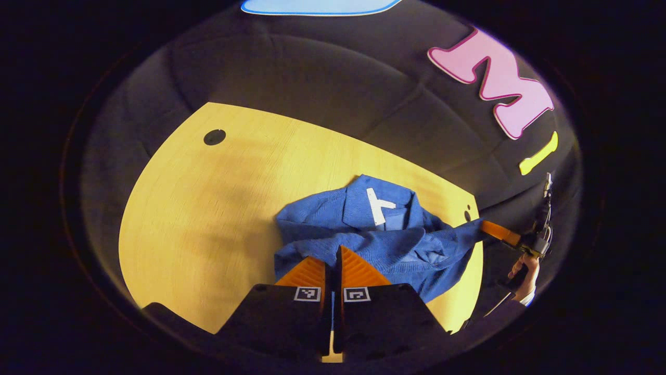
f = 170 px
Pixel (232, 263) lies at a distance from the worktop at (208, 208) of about 11.8 cm.
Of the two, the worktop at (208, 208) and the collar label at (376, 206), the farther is the collar label.
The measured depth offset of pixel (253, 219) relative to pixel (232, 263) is 5.1 cm.
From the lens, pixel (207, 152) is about 28.1 cm away.
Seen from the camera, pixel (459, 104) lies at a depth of 25.0 cm.
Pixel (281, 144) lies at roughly 36.1 cm from the camera.
